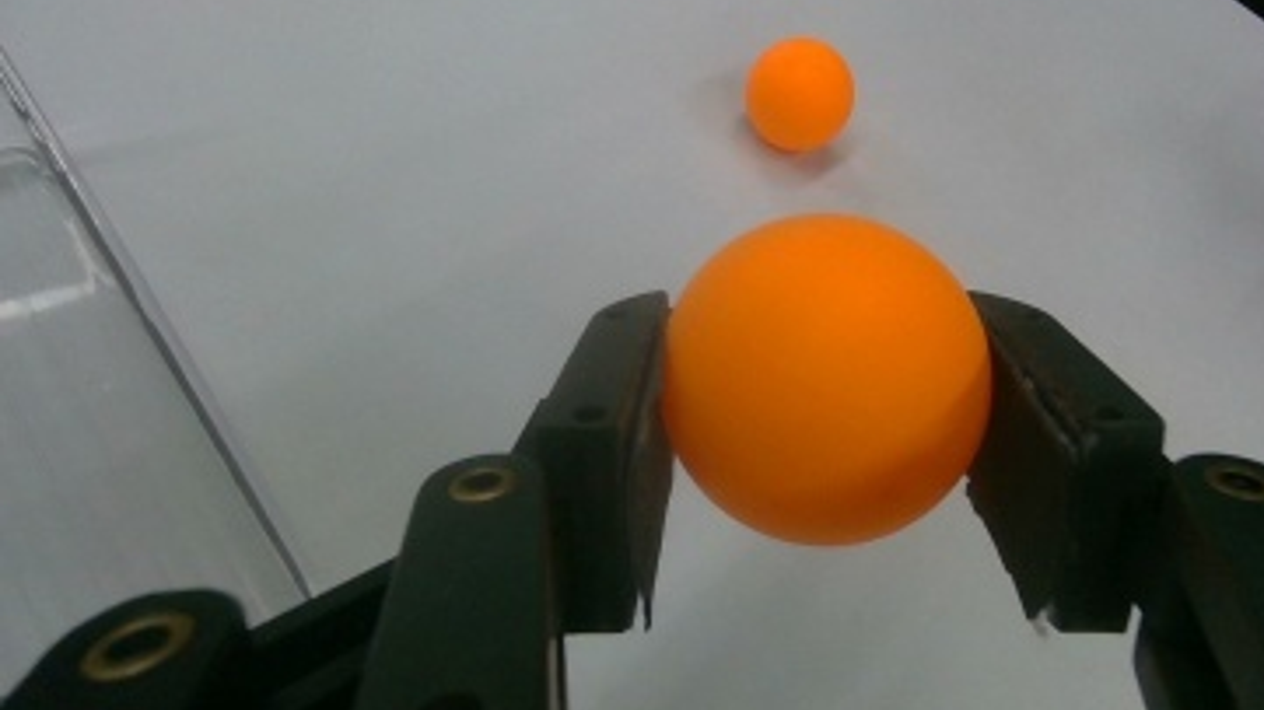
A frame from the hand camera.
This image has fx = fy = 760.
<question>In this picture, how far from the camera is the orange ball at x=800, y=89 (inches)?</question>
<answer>10.4 inches or so.</answer>
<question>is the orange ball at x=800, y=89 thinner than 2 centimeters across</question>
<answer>Nope</answer>
